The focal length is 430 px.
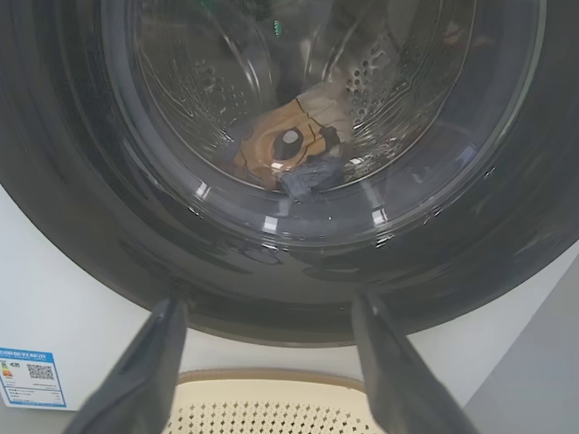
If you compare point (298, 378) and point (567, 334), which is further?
point (567, 334)

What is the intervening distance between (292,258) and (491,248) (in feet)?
0.51

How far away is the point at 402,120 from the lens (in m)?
0.38

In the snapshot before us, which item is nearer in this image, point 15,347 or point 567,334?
point 15,347

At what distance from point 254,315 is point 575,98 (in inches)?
11.08

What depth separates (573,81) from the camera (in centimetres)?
27.4

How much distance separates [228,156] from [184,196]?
9.7cm

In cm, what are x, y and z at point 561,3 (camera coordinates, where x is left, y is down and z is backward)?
(-16.5, -13.0, -25.6)

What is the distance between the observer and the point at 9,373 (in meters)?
0.43

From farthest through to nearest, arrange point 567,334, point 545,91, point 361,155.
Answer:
point 567,334, point 361,155, point 545,91

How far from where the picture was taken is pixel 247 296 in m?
0.34

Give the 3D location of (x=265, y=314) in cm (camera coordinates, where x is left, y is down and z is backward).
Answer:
(2.0, 8.3, -35.2)

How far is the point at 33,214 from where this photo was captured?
296mm

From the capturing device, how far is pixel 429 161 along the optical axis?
0.36 metres

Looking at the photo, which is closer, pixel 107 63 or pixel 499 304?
pixel 107 63

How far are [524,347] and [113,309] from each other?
66.9 centimetres

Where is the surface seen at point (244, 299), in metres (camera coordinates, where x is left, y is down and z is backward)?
(0.036, 0.069, -0.345)

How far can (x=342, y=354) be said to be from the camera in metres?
0.45

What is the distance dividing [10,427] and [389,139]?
1.713 feet

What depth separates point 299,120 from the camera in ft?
1.35

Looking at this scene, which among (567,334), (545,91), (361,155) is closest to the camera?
(545,91)

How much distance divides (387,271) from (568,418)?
49.3 centimetres

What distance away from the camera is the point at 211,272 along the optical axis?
33.7cm
